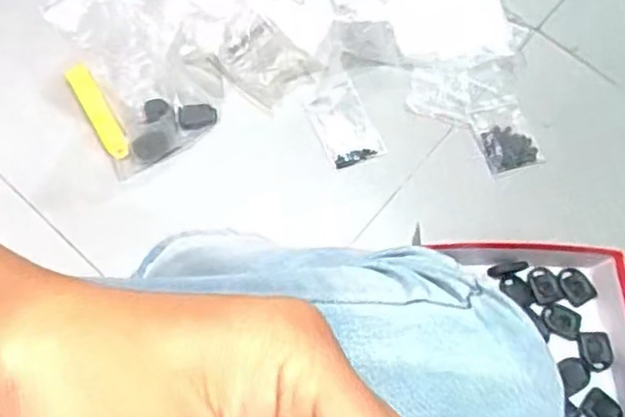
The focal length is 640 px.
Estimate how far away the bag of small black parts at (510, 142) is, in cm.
75.5
